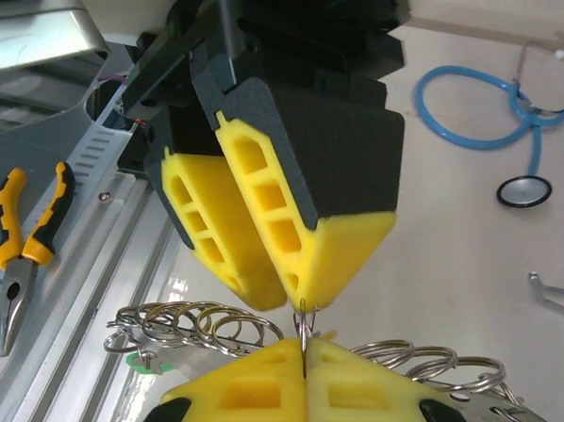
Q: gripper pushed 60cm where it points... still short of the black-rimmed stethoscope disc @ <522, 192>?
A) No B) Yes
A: A
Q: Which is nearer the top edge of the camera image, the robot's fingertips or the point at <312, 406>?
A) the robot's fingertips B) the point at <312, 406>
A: A
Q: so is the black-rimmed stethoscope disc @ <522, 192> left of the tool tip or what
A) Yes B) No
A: B
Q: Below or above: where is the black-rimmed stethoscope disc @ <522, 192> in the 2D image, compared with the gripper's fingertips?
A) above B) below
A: A
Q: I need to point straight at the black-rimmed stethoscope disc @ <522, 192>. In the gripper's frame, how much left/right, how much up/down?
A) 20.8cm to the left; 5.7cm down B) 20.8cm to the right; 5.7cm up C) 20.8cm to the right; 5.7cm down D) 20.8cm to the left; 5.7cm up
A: C
